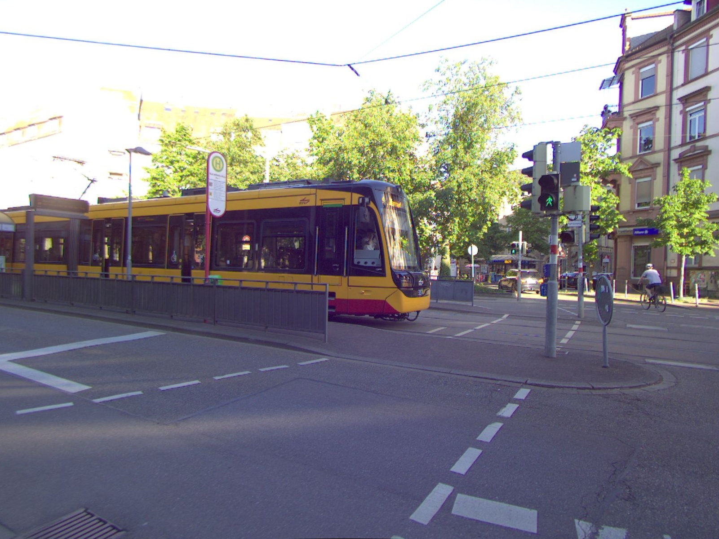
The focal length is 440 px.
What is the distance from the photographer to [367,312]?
40.8 ft

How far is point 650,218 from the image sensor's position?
78.8 ft

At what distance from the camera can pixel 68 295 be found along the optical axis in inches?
471

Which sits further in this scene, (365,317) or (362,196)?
(365,317)

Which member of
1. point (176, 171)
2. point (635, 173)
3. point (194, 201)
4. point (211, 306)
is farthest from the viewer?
point (176, 171)

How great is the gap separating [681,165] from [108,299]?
27.2m

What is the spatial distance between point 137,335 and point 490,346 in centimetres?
639

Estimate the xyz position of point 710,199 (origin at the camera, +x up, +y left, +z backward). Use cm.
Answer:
(387, -2012, -2599)

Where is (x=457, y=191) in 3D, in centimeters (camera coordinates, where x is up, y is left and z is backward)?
(378, -490, -2237)

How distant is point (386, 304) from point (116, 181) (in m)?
52.2

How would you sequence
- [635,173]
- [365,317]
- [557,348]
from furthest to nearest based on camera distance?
[635,173]
[365,317]
[557,348]

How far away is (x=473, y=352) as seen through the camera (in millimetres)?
7088

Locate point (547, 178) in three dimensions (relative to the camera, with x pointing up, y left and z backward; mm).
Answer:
(1352, -2876, -6883)

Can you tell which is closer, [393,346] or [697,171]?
[393,346]

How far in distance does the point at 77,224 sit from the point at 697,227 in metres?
27.5

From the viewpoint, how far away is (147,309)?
10710 mm

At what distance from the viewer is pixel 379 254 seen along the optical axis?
1001 cm

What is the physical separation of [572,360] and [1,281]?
54.0 ft

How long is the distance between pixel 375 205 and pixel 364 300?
6.85 feet

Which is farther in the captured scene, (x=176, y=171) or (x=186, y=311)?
(x=176, y=171)

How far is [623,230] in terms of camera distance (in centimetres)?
3128

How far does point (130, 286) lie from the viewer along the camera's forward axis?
1055cm

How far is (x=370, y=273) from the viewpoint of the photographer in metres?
10.0
